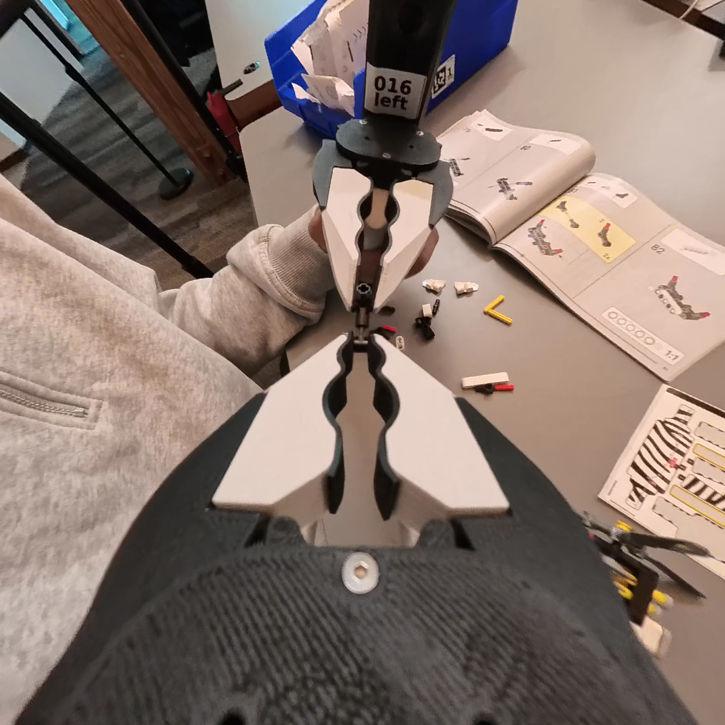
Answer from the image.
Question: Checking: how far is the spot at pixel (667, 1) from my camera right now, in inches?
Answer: 15.1 inches

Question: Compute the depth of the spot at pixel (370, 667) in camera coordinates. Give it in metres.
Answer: 0.041 metres

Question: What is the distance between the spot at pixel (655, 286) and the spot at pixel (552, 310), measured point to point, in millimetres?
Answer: 82 millimetres

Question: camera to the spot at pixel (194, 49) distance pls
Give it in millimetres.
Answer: 1652 millimetres

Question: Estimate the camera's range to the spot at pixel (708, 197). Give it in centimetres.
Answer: 28.1 centimetres

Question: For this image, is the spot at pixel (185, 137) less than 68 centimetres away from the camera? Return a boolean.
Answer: false

